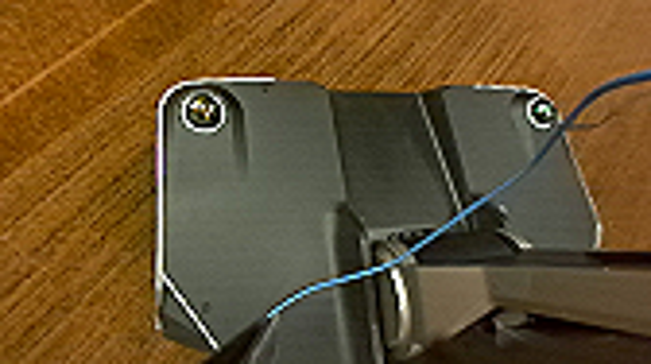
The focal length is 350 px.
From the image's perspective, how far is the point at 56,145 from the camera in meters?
0.650

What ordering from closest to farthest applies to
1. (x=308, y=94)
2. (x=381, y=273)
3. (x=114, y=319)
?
(x=381, y=273), (x=308, y=94), (x=114, y=319)

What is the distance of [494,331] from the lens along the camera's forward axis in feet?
0.862

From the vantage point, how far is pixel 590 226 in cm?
57.3

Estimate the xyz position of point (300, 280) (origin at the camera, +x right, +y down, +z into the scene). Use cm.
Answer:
(-2.9, 11.4, 40.5)

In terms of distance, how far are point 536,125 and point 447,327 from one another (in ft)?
1.424

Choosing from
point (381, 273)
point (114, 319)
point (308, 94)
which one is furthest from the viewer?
point (114, 319)

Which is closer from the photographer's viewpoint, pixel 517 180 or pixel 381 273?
pixel 381 273

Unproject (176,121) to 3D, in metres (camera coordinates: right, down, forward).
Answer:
(-0.182, -0.074, 0.429)

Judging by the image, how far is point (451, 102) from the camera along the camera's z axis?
22.14 inches

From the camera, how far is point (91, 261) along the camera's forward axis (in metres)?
0.628

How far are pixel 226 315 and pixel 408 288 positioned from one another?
196mm

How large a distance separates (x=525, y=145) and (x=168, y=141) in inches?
21.21

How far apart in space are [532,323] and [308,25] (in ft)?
2.364

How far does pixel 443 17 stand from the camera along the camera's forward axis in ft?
2.999

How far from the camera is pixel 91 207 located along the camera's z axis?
25.41 inches

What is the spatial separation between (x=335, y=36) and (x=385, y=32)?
0.439 feet

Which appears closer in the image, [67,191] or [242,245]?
[242,245]

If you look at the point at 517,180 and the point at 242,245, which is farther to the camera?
the point at 517,180

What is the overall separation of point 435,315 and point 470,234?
10.7 centimetres

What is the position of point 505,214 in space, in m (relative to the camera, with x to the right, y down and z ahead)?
(0.267, 0.049, 0.520)

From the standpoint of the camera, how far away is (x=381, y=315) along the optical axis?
377 mm

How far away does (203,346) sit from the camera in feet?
1.232
